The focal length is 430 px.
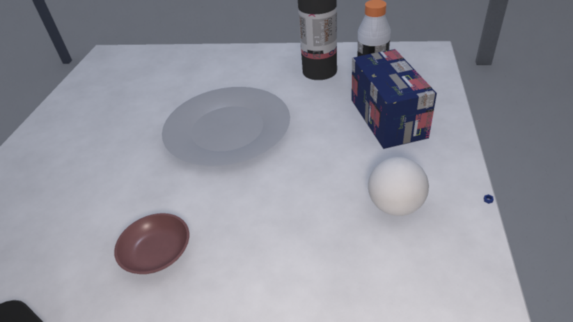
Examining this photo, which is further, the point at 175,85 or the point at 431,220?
the point at 175,85

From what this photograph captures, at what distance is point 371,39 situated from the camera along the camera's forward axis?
63.5 centimetres

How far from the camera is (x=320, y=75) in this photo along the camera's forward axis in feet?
2.373

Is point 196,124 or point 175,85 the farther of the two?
point 175,85

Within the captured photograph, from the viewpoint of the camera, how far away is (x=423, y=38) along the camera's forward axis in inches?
103.46

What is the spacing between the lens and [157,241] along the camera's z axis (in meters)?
0.498

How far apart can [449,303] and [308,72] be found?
43.8cm

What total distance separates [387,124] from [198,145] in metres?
0.265

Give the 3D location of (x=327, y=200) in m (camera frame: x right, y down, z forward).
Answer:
(0.050, 0.049, 0.528)

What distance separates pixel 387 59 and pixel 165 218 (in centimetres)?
37.0

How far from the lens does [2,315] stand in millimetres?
437

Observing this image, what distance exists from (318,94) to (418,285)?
36.1cm

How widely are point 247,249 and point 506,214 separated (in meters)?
1.409

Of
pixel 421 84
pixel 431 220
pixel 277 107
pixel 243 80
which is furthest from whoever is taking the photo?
pixel 243 80

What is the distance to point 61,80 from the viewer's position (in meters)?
2.620

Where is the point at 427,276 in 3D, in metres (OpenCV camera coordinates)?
(0.143, 0.118, 0.440)

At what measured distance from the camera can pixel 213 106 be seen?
687 millimetres

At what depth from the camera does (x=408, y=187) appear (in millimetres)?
457

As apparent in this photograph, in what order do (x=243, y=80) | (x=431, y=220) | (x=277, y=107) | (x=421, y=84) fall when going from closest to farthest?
(x=431, y=220) → (x=421, y=84) → (x=277, y=107) → (x=243, y=80)

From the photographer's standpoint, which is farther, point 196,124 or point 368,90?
point 196,124

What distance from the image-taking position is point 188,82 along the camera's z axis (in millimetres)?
761

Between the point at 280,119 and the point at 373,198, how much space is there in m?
0.213

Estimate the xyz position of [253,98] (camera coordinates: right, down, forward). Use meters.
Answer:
(-0.052, -0.099, 0.686)
